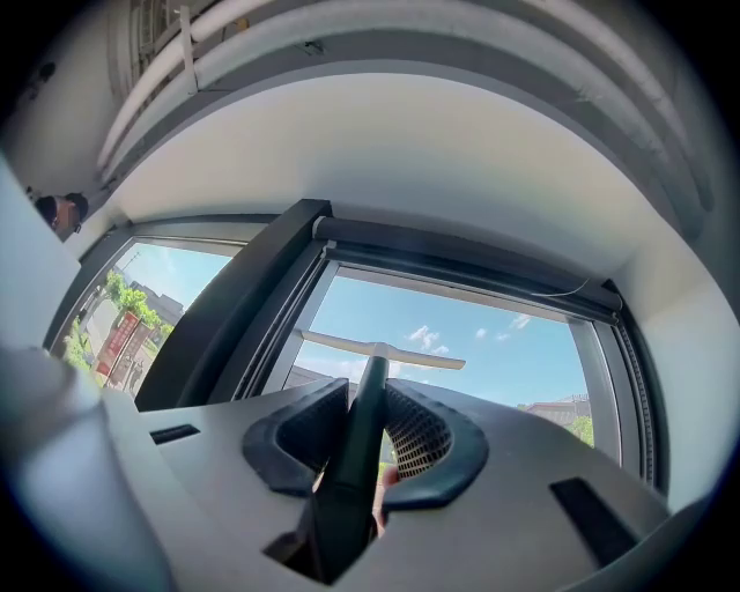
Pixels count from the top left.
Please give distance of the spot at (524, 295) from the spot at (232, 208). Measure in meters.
roughly 0.781 meters
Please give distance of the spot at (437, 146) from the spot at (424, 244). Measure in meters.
roughly 0.181 meters
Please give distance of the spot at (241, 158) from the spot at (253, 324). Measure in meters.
roughly 0.422 meters
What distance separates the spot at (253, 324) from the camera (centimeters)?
Close to 19.8 centimeters.
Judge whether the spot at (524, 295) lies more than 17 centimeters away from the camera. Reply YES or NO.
YES
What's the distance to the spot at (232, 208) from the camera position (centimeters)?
43.7 centimeters.
